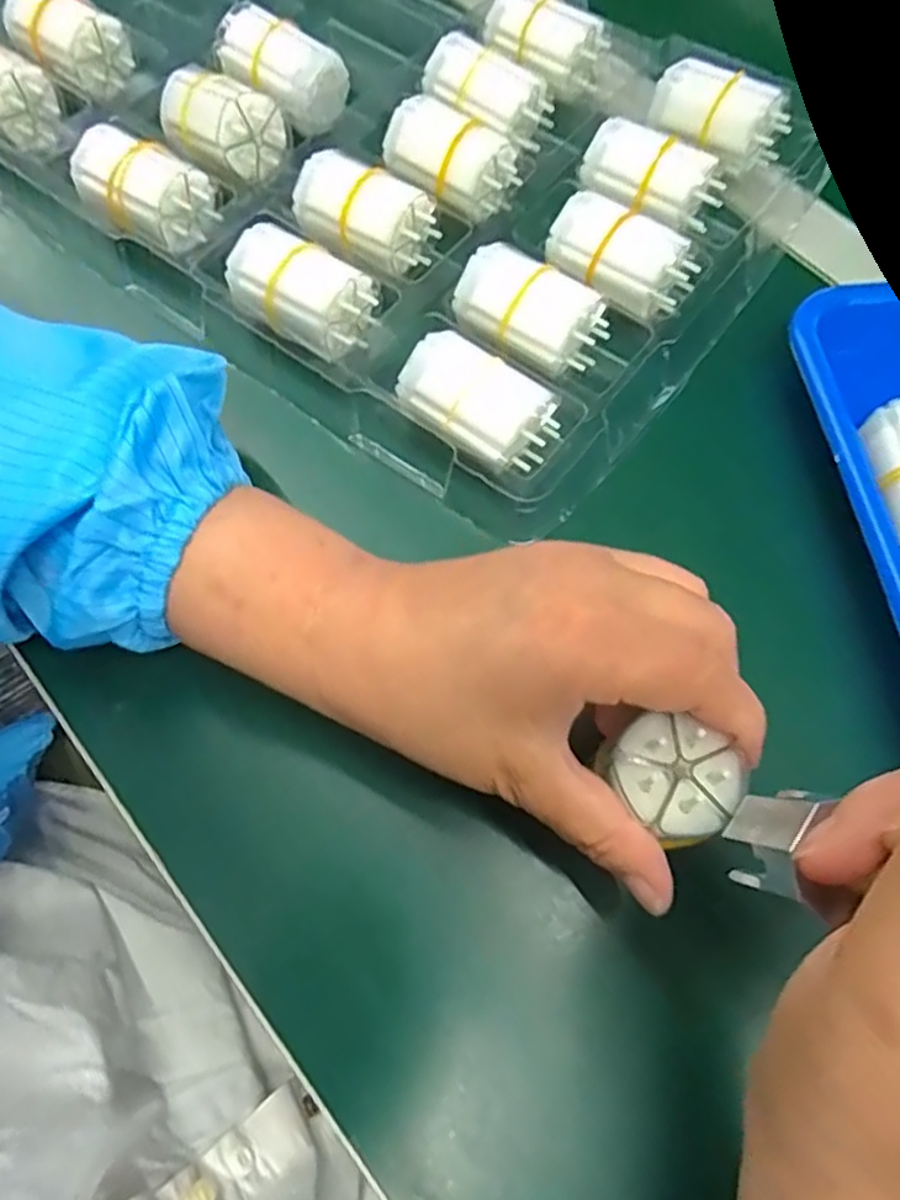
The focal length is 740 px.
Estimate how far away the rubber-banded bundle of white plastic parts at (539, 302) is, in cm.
32.1
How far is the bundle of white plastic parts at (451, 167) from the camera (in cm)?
35.4
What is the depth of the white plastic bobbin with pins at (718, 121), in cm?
36.0
